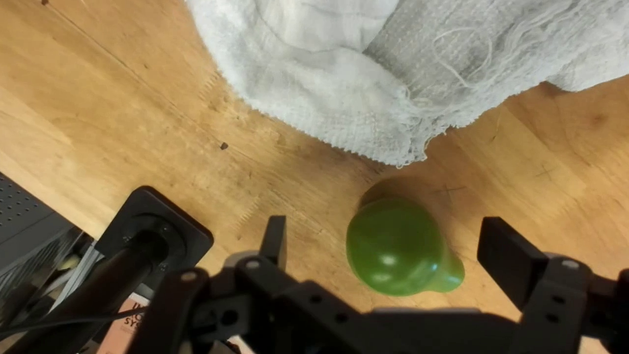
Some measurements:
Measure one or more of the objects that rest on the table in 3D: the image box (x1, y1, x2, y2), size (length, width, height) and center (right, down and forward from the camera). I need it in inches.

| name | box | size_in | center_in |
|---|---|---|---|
| green pear | [346, 198, 464, 296] | [3.5, 1.9, 2.6] | [2.6, 1.7, 9.4] |

